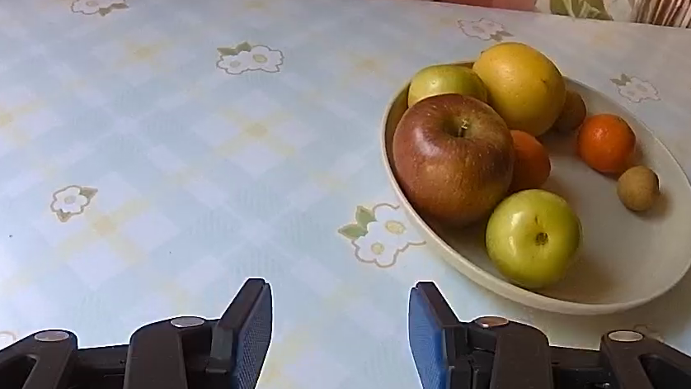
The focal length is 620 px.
**If I poke the green apple at pixel <534, 232> on its right side, will it slide toward the centre of the photo?**
yes

**Reading the picture as a north-up map, is the green apple at pixel <534, 232> further south than the red apple at pixel <452, 146>?**
yes

